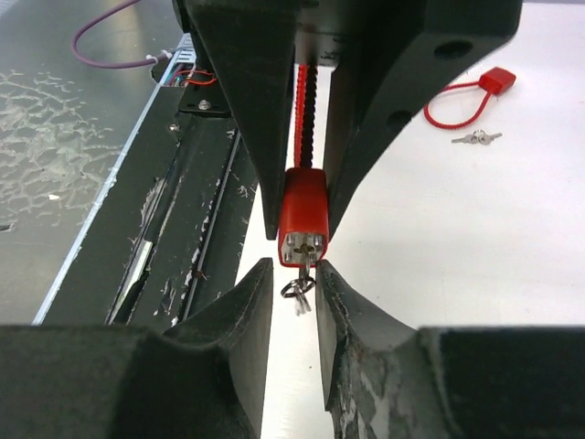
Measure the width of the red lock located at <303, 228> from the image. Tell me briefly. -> That'd be about 1.8 centimeters.
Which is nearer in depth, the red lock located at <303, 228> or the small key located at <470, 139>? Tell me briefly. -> The red lock is nearer.
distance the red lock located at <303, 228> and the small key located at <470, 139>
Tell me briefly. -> Somewhere around 37.7 centimeters.
